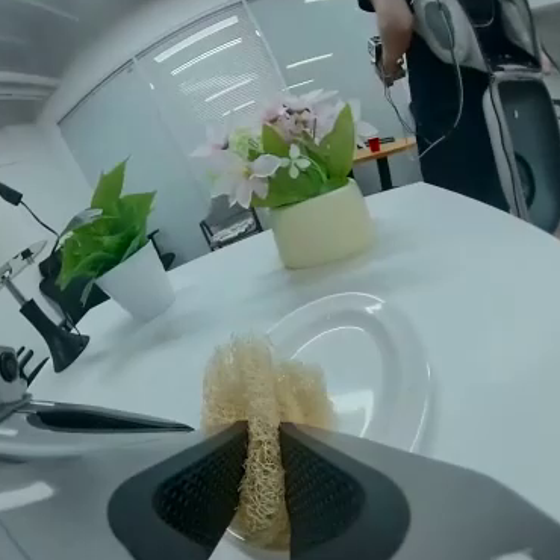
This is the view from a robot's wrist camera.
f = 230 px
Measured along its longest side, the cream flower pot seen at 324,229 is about 11.1 cm.
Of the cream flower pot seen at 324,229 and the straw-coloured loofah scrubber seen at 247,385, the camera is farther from the cream flower pot.
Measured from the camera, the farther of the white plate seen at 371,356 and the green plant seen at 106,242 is the green plant.
